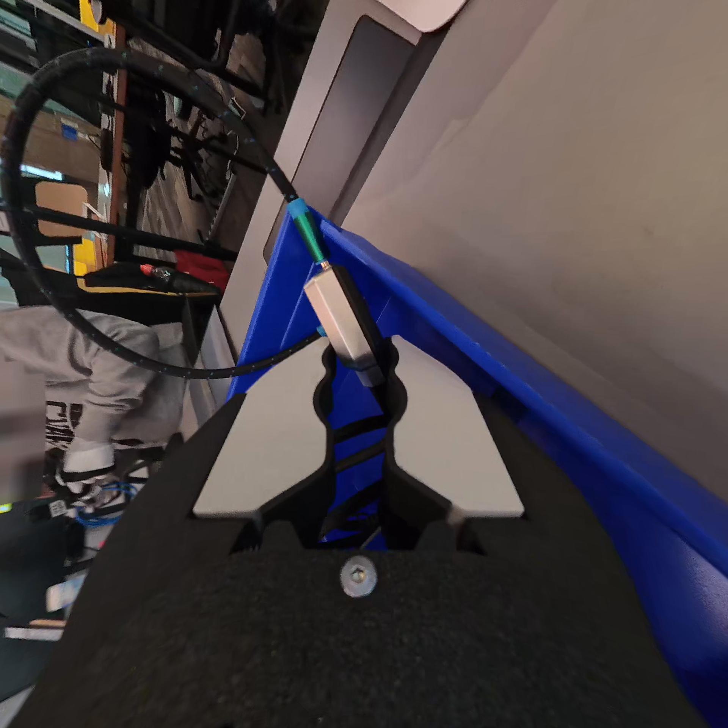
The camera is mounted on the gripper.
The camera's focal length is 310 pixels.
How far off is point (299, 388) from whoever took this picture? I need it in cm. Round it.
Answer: 10 cm
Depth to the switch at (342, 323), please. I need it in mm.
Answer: 111 mm
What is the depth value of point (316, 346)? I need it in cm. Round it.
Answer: 12 cm
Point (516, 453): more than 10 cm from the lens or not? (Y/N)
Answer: N
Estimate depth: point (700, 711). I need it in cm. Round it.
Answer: 13 cm
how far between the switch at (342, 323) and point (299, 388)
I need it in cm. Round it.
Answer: 3 cm
